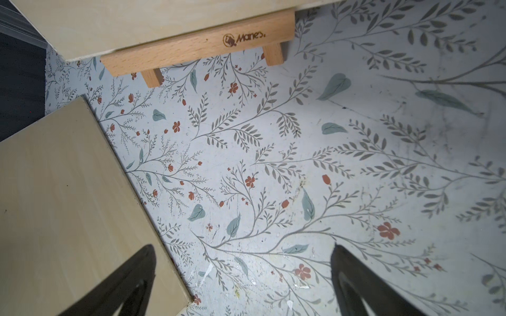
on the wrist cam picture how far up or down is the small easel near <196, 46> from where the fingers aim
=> Shift 9.8cm up to line up.
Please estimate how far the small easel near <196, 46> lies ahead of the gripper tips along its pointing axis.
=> Around 12.7cm to go.
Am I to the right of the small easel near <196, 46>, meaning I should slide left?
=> Yes.
